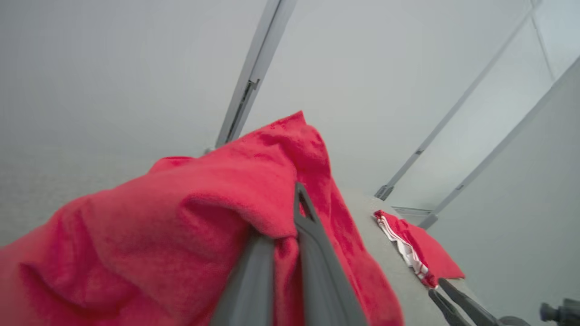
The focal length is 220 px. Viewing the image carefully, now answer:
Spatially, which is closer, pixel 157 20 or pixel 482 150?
pixel 157 20

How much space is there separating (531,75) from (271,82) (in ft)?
4.52

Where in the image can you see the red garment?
(181,218)

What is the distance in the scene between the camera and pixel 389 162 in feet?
3.79

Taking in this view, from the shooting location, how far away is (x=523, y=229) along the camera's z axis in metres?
0.92

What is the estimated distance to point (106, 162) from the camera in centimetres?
33.0

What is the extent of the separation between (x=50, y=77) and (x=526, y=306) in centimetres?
173.1

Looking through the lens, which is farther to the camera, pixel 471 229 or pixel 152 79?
pixel 471 229

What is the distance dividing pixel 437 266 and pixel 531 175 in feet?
2.92

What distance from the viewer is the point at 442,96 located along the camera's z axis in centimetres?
99.2

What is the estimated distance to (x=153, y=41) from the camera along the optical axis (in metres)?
0.51

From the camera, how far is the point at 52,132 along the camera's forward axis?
539 millimetres

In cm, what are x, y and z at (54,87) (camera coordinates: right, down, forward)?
(-53.1, -16.1, 48.7)

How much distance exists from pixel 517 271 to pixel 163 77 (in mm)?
1509

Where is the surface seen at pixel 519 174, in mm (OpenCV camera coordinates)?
(1057, 79, 975)

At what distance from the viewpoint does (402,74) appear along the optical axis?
831 millimetres

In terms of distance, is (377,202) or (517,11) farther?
(517,11)

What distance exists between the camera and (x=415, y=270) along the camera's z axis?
1.419 ft
